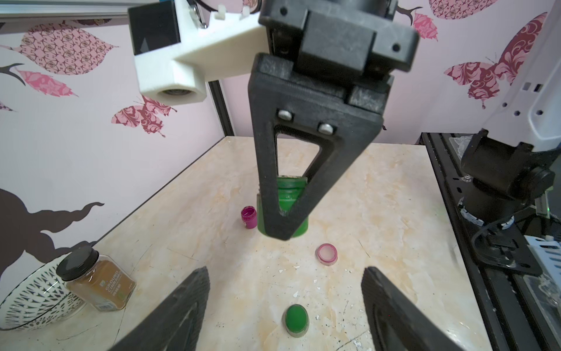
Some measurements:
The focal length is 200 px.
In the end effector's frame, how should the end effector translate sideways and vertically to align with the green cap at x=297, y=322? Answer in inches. right: 0.7 and down: 8.0
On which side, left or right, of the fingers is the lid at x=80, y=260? left
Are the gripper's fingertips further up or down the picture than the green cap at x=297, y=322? Up
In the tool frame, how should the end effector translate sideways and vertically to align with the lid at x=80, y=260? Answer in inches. left: 11.4 and down: 5.8
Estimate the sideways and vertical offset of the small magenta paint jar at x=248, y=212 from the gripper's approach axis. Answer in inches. left: 2.9 and down: 7.1
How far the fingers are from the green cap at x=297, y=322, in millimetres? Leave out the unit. 221
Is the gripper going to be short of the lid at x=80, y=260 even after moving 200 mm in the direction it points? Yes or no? No
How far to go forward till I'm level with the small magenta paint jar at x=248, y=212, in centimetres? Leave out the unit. 27.1
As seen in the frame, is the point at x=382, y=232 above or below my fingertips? Above
